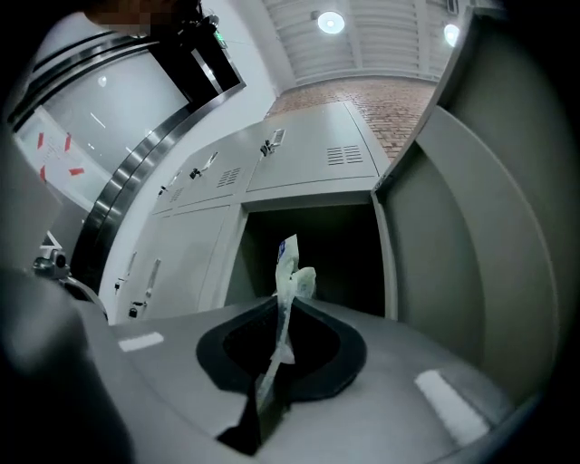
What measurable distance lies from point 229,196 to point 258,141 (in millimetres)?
233

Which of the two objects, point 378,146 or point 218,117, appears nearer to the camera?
point 378,146

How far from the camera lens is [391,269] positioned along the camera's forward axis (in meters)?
0.138

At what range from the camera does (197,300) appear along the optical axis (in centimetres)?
19.8

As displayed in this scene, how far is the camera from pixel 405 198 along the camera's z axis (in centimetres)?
13.2

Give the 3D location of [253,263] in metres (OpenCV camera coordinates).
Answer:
(-0.088, 0.079, 0.316)

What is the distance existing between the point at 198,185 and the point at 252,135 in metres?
0.267

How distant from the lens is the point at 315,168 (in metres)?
0.257

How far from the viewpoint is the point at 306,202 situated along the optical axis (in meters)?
0.244

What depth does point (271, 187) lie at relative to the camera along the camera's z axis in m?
0.270

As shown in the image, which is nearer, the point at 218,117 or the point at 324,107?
the point at 324,107

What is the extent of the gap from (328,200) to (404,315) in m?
0.198

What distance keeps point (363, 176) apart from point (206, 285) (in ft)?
1.098

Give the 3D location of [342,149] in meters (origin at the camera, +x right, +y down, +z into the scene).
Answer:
(0.113, -0.176, 0.261)

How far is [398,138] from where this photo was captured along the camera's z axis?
773 mm

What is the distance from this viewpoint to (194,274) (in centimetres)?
22.7

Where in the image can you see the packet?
(289, 272)

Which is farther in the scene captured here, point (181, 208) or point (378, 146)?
point (181, 208)
